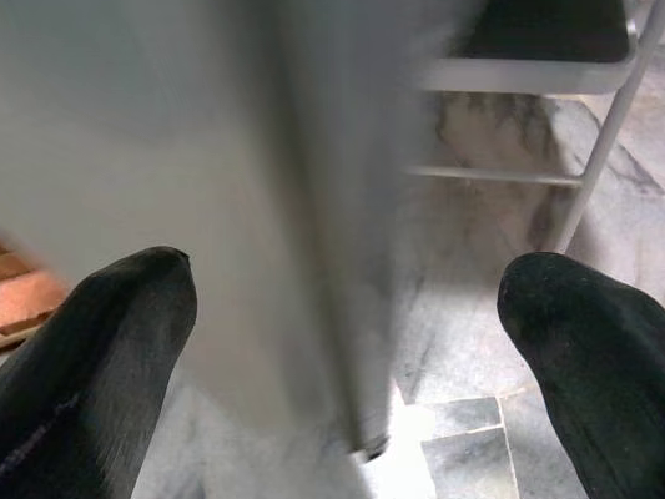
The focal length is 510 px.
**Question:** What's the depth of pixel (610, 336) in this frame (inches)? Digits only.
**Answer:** 2.8

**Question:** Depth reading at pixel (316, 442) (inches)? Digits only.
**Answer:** 30.3

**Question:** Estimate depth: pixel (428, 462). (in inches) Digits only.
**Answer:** 29.4

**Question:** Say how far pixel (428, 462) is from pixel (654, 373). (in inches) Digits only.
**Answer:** 29.6

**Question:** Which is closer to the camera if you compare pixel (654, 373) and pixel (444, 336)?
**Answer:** pixel (654, 373)

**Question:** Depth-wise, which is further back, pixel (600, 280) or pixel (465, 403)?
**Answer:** pixel (465, 403)

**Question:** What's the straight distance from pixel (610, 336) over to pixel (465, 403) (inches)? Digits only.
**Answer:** 30.1

